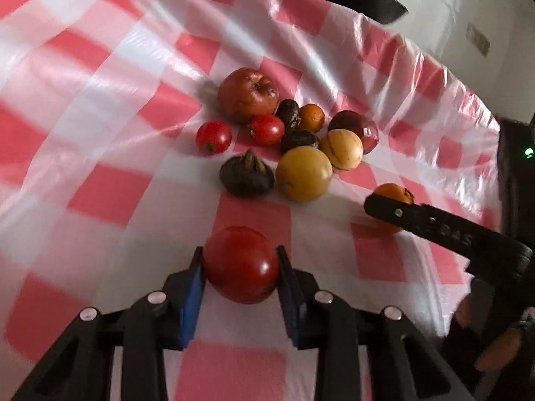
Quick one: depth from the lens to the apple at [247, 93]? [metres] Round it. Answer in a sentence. The distance from the camera to the apple at [247, 93] is 0.22 m.
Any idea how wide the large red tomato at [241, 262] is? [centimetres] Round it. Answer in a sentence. A grasp on the large red tomato at [241, 262] requires a jaw opening of about 3 cm.
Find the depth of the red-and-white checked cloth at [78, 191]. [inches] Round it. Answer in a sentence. The range from the camera to the red-and-white checked cloth at [78, 191] is 6 in.
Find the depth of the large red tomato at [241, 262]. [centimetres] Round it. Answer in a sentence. Looking through the camera, the large red tomato at [241, 262] is about 10 cm away.
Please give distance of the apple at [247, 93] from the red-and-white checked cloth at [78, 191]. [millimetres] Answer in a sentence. Measured point to point, the apple at [247, 93] and the red-and-white checked cloth at [78, 191] are 180 mm apart.
